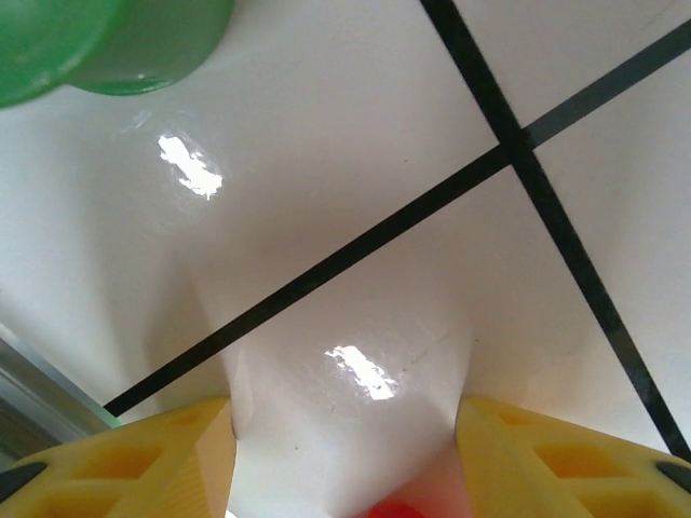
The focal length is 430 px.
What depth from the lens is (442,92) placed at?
0.212ft

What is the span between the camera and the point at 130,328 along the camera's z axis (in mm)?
83

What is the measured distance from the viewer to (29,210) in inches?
2.89

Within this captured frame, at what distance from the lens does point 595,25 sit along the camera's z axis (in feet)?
0.199

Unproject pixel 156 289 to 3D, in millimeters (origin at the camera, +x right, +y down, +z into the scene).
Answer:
(-35, 5, 79)

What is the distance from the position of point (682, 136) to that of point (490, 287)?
3.8cm

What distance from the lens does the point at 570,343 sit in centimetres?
8.3

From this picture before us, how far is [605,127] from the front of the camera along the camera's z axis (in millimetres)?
66

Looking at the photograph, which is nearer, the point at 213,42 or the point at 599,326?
the point at 213,42

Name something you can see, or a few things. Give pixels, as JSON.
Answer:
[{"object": "red lego", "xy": [394, 509]}]

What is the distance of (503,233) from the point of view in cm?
7.4

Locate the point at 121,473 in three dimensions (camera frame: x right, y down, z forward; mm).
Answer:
(-37, 36, 71)

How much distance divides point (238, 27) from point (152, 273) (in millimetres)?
44

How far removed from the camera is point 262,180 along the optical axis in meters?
0.071

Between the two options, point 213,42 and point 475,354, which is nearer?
point 213,42
